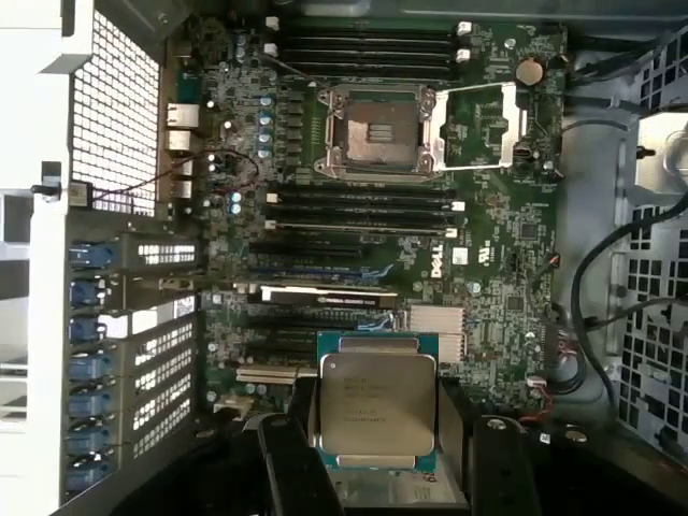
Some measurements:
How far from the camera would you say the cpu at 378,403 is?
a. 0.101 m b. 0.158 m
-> b.
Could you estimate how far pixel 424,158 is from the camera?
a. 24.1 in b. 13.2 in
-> b.
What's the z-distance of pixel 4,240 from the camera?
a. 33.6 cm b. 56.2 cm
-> a.
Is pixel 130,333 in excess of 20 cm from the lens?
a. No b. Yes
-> b.
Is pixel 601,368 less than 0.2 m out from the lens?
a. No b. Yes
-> a.
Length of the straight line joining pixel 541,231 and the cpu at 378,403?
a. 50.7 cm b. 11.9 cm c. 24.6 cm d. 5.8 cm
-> c.
